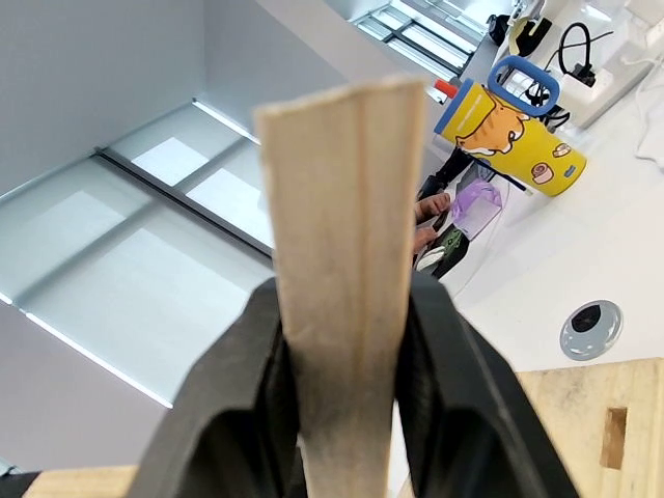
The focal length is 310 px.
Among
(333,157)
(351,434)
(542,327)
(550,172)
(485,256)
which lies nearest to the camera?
(333,157)

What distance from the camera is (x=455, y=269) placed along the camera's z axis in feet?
2.237

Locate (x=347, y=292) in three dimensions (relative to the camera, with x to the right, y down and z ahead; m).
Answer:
(0.002, 0.005, 0.060)

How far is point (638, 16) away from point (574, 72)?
0.191 metres

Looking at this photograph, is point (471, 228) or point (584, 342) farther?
point (471, 228)

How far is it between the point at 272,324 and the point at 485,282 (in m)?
0.512

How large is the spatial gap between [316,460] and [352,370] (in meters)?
0.031

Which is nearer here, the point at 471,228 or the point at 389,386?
the point at 389,386

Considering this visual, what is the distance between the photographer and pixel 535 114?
44.0 centimetres

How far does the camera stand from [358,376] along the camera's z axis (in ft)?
0.220

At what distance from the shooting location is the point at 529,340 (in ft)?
1.093

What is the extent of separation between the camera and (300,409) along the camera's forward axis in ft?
0.234

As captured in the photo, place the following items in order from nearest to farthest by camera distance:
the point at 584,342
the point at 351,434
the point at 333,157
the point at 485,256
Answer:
1. the point at 333,157
2. the point at 351,434
3. the point at 584,342
4. the point at 485,256

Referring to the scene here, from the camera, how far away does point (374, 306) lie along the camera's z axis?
0.061 metres

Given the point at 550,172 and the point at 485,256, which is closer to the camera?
the point at 550,172

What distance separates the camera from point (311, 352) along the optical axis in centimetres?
6.5

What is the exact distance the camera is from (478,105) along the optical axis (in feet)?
1.413

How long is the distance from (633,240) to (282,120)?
359mm

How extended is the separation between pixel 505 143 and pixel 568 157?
8.6cm

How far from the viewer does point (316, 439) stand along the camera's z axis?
0.250 ft

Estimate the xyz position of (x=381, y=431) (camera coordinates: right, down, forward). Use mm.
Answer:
(11, 39, 75)

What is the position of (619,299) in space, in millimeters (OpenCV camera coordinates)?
(234, 27, 260)
